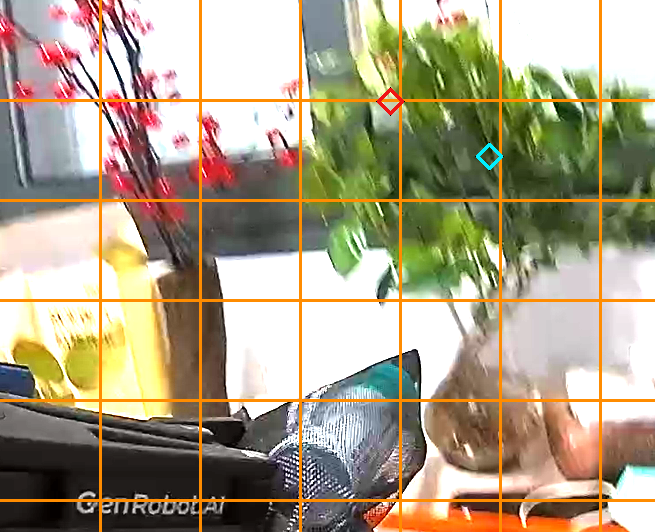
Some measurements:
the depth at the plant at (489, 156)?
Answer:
41.0 cm
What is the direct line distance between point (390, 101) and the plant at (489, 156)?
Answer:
7.4 cm
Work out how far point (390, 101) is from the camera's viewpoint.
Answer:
42.9 cm
